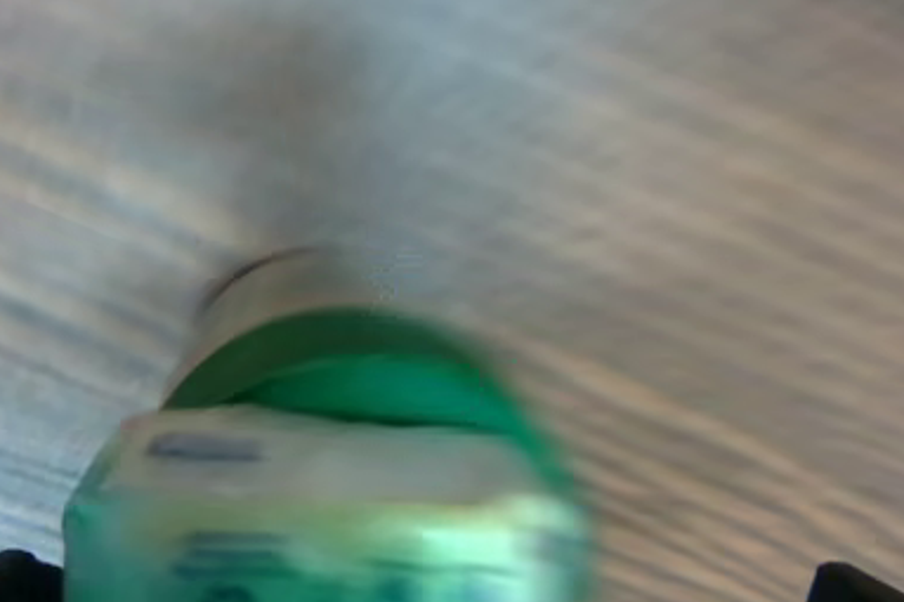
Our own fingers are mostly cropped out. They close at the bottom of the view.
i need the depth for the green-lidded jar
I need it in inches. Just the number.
2.9
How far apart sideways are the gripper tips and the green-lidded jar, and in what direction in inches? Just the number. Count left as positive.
0.3
